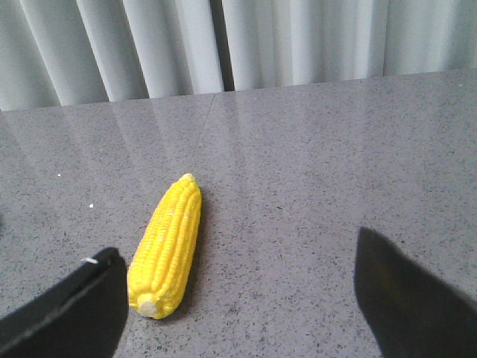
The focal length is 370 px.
[request] Lateral offset direction of the corn @ 158,274 relative to the TCP: left or right?
[reply] left
[request] Estimate depth: the corn @ 158,274.
[reply] 28.6 cm
[request] In the wrist image, what vertical offset does the corn @ 158,274 have from the end effector's pointing axis?
[reply] down by 10.5 cm
